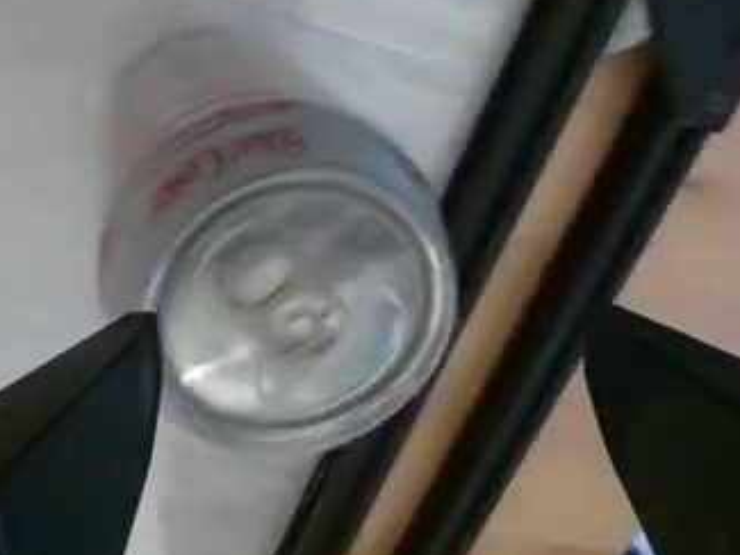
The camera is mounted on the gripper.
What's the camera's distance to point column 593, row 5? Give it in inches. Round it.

Approximately 9 inches

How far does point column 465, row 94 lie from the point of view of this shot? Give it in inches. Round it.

Approximately 10 inches

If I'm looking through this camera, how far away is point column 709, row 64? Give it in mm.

Approximately 247 millimetres

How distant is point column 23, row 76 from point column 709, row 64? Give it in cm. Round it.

Approximately 22 centimetres

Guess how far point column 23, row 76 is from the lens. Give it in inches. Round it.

Approximately 8 inches

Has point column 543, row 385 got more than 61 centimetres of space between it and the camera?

No

